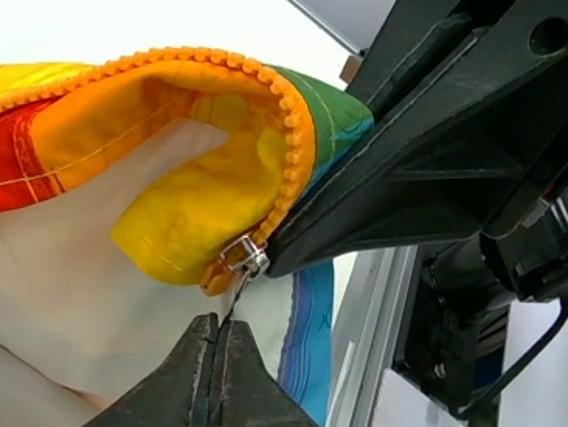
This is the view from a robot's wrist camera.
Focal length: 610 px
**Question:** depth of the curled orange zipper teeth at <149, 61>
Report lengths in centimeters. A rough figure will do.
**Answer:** 13 centimeters

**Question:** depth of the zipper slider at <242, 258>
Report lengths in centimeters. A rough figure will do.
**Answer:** 14 centimeters

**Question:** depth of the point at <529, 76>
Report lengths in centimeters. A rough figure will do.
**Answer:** 14 centimeters

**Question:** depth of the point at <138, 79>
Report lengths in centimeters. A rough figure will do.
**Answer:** 13 centimeters

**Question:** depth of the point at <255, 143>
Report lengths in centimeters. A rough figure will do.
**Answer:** 14 centimeters

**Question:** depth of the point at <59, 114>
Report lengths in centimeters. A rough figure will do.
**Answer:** 14 centimeters

